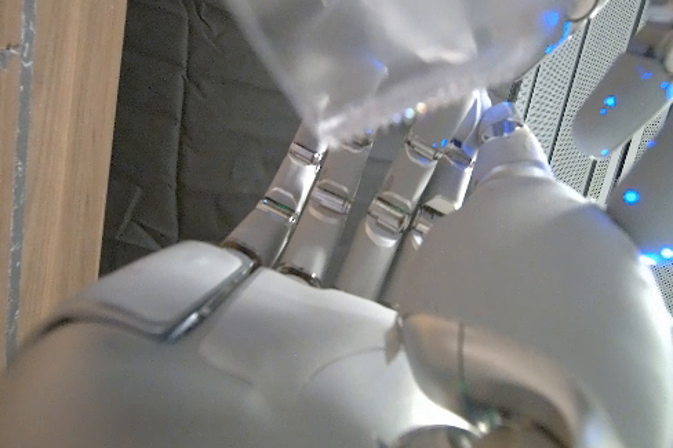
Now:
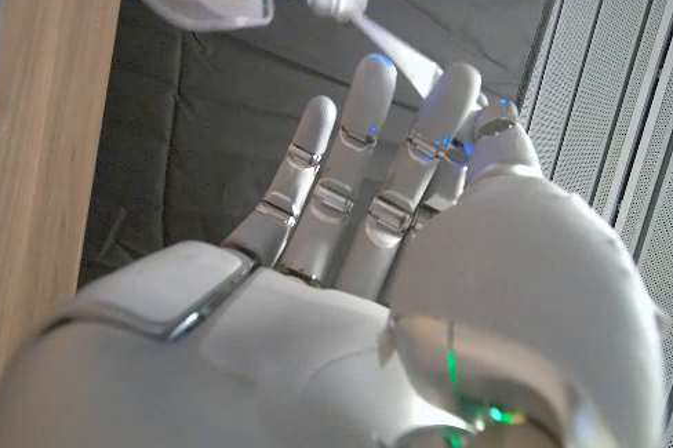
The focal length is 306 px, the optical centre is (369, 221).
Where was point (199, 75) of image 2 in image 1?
[206, 54]
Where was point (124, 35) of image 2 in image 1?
[133, 15]
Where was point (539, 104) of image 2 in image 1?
[539, 82]
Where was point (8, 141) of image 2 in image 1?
[45, 117]
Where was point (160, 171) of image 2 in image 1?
[172, 151]
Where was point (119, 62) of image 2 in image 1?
[129, 43]
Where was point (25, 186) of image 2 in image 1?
[58, 161]
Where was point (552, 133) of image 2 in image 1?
[552, 110]
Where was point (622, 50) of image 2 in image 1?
[623, 24]
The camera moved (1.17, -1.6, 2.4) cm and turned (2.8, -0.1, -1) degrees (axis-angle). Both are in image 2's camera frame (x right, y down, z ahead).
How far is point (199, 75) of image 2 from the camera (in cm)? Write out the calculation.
Same point in image 1: (206, 54)
Lens distortion: small, but non-square pixels can throw off triangulation
Depth by eye ≈ 52.3 cm
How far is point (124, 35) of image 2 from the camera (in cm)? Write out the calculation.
Same point in image 1: (133, 15)
Lens distortion: small, but non-square pixels can throw off triangulation
Depth by eye ≈ 47.3 cm
